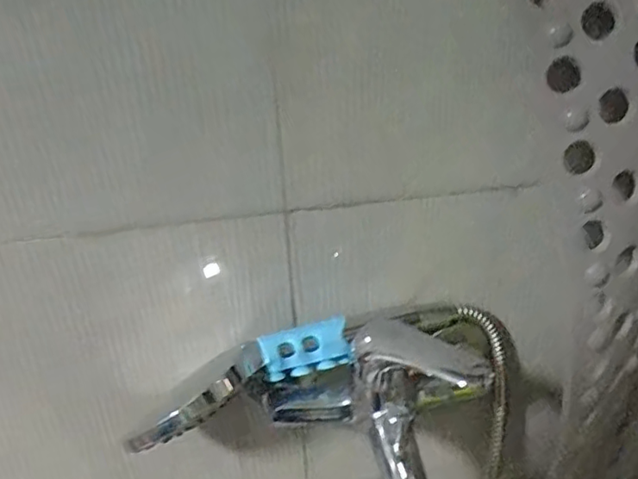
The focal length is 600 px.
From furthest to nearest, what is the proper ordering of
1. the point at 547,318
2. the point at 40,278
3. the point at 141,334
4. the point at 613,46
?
1. the point at 547,318
2. the point at 141,334
3. the point at 40,278
4. the point at 613,46

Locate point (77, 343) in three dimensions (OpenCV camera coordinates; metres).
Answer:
(-0.189, 0.081, 0.470)

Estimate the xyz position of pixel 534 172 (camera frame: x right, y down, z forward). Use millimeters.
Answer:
(172, -53, 480)

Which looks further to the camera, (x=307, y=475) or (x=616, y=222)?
(x=307, y=475)

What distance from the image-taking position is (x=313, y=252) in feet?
1.545

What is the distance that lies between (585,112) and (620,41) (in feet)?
0.156

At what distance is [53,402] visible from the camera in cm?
49.8

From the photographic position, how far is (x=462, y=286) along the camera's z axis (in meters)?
0.510

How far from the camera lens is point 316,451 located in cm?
54.6

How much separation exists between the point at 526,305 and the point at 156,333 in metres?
0.316

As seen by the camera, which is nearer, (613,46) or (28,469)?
(613,46)

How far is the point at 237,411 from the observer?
1.632ft

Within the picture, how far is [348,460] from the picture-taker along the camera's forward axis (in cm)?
56.1

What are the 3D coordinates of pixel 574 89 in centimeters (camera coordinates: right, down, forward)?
(16.8, -9.9, 39.4)

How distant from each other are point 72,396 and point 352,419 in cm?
23.4

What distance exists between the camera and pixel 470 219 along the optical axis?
48.2 cm

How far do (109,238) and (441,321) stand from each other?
0.868 feet

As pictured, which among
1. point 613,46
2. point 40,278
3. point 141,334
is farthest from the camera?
point 141,334

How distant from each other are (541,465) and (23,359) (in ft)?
1.634

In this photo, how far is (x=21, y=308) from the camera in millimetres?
441

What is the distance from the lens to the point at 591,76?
1.286ft

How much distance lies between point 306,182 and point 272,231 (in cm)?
5.3

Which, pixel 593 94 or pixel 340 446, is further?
pixel 340 446
